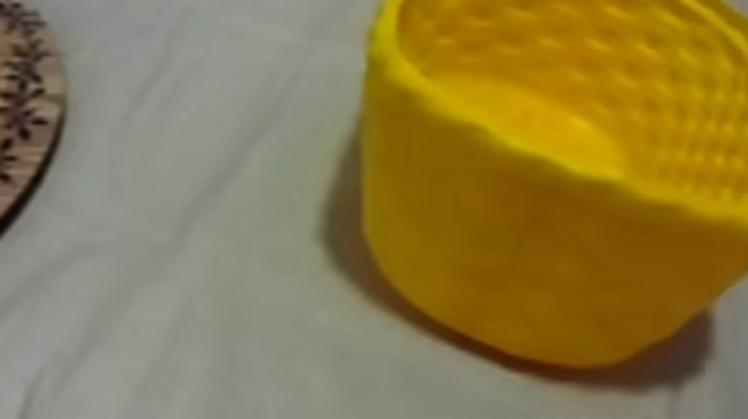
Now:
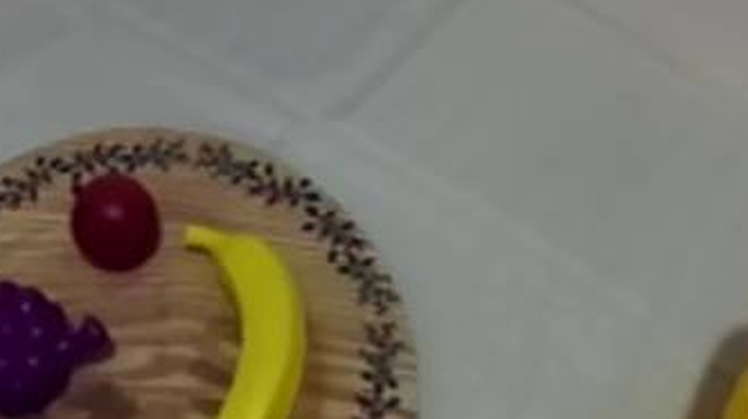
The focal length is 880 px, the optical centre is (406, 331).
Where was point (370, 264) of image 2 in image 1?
[18, 7]
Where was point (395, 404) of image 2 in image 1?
[40, 93]
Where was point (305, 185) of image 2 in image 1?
out of view
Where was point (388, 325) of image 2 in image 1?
[34, 42]
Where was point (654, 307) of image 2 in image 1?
[314, 35]
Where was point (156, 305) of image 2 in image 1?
out of view
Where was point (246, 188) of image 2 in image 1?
out of view
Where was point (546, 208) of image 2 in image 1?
out of view
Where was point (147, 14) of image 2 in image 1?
out of view
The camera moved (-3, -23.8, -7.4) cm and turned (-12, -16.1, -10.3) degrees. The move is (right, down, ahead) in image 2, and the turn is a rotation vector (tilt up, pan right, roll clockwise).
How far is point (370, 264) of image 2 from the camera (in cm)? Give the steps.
Same point in image 1: (18, 7)
Lens distortion: too large to triangulate
Depth: about 46.3 cm
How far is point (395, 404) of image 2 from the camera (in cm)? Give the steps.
Same point in image 1: (40, 93)
Lens distortion: too large to triangulate
Depth: about 43.2 cm
